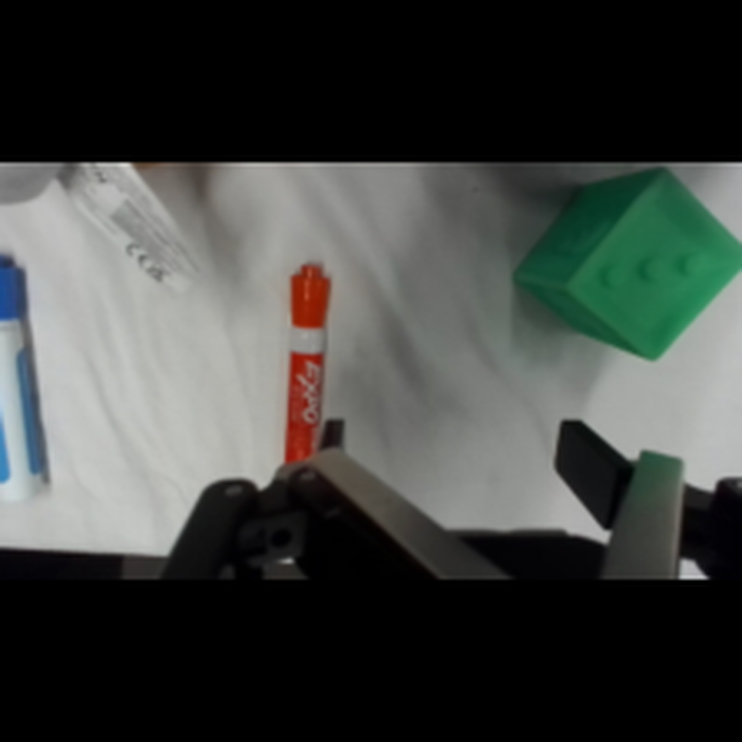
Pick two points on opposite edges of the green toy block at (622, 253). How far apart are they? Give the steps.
Physical size ≈ 7.2 cm
Edges: (570, 206), (695, 320)
Apparent size = sqrt((695 - 570)^2 + (320 - 206)^2) = 169 px
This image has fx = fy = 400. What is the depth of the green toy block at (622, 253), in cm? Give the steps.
Distance = focal length * physical size / apparent size = 400 * 7.2 / 169 = 17.0 cm
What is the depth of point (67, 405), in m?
0.209
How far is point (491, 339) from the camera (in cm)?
21.5
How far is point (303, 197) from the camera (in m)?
0.187
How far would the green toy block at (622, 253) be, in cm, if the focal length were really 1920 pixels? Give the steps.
Distance = focal length * physical size / apparent size = 1920 * 7.2 / 169 = 81.8 cm
